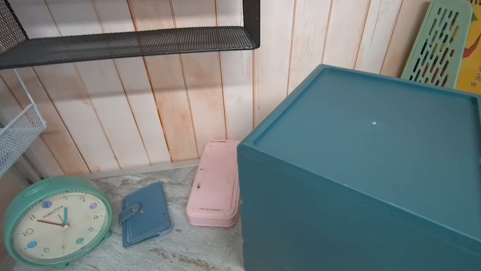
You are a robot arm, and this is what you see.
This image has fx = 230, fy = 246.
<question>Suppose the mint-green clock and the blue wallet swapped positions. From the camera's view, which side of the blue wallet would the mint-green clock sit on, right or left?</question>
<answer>right</answer>
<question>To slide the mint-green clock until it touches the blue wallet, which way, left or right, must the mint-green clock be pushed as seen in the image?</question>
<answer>right</answer>
